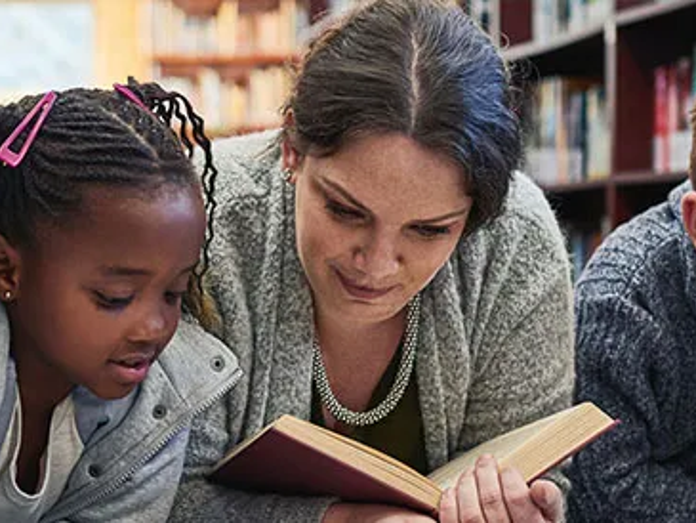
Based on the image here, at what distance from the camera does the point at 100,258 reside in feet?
4.05

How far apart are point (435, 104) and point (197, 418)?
15.8 inches

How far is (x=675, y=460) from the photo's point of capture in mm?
1798

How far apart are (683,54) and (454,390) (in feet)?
6.68

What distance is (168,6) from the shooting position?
261 inches

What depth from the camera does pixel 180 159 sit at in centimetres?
131

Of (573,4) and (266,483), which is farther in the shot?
(573,4)

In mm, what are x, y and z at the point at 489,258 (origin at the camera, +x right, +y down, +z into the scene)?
(154, -3, 1641)

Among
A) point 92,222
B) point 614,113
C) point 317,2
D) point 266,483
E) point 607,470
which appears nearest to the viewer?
point 92,222

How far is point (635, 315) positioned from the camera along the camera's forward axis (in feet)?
5.70

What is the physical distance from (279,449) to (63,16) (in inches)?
286

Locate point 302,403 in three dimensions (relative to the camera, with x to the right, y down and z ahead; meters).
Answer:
(-0.05, 0.15, 1.59)

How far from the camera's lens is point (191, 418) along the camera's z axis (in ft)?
4.75

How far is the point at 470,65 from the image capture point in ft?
4.73

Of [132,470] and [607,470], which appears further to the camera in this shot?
[607,470]

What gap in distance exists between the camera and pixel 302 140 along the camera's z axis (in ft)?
4.74

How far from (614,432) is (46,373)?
0.71 meters

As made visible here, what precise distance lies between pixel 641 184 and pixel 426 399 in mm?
1872

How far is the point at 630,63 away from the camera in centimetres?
345

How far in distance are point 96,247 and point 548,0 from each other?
120 inches

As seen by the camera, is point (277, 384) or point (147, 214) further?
point (277, 384)

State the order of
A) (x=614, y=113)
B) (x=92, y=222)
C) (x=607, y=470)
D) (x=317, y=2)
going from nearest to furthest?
(x=92, y=222), (x=607, y=470), (x=614, y=113), (x=317, y=2)

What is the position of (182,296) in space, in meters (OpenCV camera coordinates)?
(-0.16, 0.03, 1.43)
